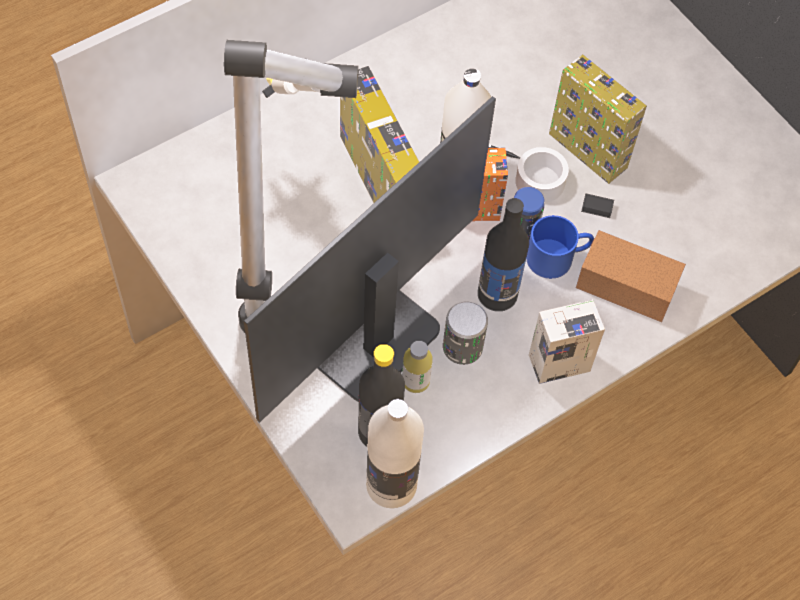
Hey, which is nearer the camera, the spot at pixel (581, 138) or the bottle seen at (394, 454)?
The bottle seen at (394, 454) sits closer.
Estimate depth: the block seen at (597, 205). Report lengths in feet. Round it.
It's about 9 feet away.
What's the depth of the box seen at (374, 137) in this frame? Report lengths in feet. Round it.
Somewhere near 8 feet.
